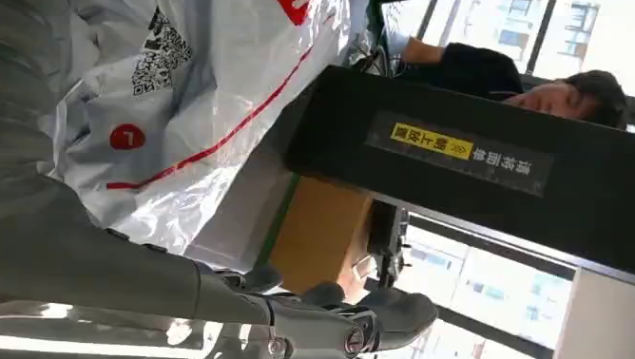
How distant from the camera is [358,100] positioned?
529mm

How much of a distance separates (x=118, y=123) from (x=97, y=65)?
51mm

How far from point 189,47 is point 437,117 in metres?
0.327

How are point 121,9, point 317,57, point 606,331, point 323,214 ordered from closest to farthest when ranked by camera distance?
point 121,9 < point 317,57 < point 323,214 < point 606,331

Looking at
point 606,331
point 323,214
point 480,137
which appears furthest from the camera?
point 606,331

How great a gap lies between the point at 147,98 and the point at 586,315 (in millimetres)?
2799

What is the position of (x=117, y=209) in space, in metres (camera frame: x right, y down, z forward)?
(-0.116, 0.017, 0.241)

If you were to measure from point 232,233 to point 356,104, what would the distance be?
223 millimetres

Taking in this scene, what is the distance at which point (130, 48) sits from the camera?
213 mm

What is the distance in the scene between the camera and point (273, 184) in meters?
0.527

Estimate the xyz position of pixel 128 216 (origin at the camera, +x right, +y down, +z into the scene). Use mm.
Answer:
(-111, 22, 244)

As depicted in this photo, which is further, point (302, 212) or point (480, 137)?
point (302, 212)

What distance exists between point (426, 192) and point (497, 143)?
9.7 centimetres

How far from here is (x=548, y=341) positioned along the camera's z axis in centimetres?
273.3

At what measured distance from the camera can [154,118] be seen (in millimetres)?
253

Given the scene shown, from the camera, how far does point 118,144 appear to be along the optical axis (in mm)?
249

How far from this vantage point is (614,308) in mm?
2276

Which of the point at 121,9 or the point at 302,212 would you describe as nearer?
the point at 121,9

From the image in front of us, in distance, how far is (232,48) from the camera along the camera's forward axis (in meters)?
0.242

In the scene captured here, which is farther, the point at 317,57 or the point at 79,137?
the point at 317,57

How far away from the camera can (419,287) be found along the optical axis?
122.37 inches

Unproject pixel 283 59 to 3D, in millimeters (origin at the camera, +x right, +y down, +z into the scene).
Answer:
(-22, -79, 273)

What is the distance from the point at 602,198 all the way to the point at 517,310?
111.64 inches
